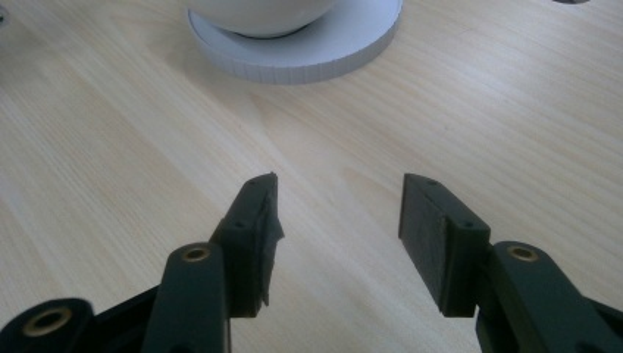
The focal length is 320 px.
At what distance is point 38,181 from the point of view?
0.188m

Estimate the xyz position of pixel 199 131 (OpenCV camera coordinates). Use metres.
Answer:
(-0.070, -0.028, 0.200)

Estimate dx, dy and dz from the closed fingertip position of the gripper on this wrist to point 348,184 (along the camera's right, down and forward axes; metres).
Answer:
(0.012, -0.002, 0.063)

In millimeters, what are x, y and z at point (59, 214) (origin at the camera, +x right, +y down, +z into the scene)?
(-140, 21, 177)

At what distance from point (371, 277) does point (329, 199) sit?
0.045m

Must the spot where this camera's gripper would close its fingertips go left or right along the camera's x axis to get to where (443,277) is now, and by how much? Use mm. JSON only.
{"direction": "right", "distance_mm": 23}

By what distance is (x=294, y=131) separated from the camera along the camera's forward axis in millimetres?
196

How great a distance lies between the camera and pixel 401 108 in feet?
0.659

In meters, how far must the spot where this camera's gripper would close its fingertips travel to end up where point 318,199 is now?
0.060

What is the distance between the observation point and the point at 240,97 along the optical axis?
212 mm

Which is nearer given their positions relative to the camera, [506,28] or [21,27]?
[506,28]

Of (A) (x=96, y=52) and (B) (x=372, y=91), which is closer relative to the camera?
(B) (x=372, y=91)

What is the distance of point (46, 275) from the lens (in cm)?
16.0

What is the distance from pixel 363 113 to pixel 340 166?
4.2 cm

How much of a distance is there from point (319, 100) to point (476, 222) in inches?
5.90

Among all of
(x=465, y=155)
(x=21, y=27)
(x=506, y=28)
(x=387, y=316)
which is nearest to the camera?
(x=387, y=316)

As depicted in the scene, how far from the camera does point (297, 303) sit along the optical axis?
0.147 meters

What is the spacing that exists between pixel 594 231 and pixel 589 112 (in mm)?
80

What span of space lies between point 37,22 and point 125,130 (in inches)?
6.25

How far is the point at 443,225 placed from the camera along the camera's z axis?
0.253 ft

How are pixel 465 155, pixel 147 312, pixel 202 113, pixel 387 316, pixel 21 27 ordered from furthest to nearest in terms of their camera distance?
pixel 21 27, pixel 202 113, pixel 465 155, pixel 387 316, pixel 147 312

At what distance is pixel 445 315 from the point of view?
0.078m

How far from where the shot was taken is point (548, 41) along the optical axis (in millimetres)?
226

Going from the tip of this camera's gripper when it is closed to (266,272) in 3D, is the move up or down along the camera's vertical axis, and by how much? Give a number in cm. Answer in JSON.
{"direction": "down", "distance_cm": 1.8}

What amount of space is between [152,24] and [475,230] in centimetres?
28.4

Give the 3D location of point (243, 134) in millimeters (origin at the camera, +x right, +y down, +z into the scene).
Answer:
(-42, -26, 197)

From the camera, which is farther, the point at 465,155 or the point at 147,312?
the point at 465,155
